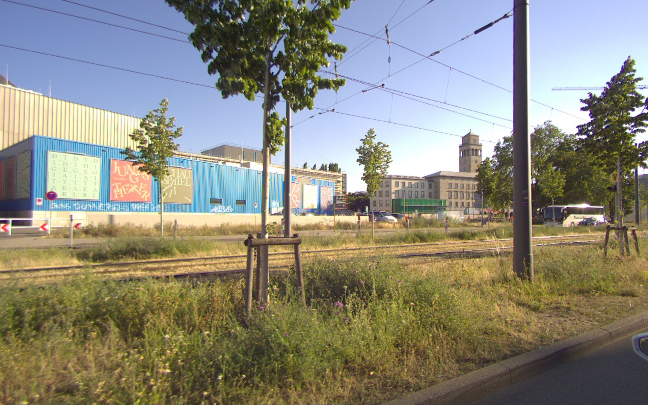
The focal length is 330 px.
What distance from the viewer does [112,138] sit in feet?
175

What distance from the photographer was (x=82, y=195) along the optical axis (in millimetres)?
33387

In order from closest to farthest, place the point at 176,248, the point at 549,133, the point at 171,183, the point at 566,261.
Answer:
the point at 566,261
the point at 176,248
the point at 171,183
the point at 549,133

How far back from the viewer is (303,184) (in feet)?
204

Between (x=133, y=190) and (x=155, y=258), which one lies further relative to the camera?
(x=133, y=190)

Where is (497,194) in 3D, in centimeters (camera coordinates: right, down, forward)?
(4080, -238, 7900)

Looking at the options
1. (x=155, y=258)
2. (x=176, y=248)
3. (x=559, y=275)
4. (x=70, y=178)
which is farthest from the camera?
(x=70, y=178)

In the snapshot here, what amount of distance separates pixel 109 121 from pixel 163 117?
49420 mm

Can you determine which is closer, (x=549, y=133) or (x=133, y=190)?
(x=133, y=190)

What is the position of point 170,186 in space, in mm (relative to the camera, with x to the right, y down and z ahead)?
(-19179, -2174, 40959)

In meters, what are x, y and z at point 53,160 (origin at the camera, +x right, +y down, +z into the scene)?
(-25.87, -4.04, 31.52)

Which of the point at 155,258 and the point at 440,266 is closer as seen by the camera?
the point at 440,266

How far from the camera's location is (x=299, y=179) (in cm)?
6134

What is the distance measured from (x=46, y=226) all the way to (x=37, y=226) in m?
6.17

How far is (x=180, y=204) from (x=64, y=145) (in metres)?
13.1

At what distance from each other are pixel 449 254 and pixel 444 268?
12.9 ft

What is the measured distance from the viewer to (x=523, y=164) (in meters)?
6.87

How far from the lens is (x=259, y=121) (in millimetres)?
4103

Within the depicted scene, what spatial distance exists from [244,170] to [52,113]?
2767cm

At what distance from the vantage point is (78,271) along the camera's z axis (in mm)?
8496

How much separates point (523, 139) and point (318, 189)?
195ft

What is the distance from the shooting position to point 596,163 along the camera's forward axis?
1053cm

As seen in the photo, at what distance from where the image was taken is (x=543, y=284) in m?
6.23
